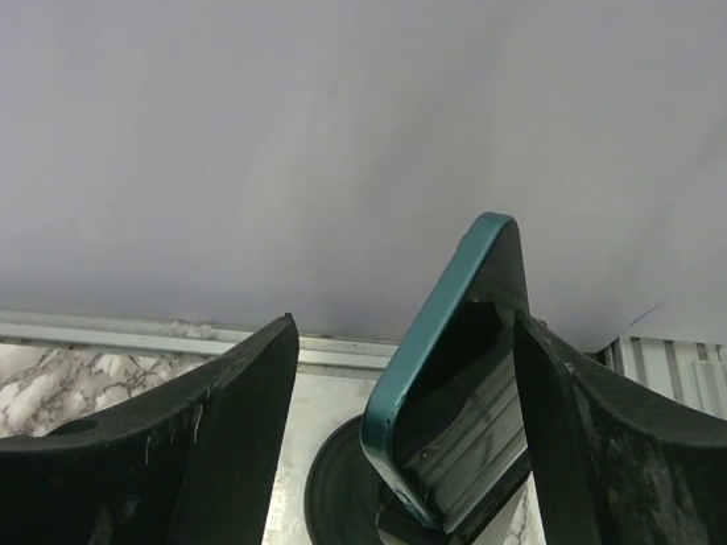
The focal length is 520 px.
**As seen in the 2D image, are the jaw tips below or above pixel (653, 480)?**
above

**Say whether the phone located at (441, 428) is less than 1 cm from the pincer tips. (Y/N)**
N

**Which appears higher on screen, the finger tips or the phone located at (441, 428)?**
the finger tips

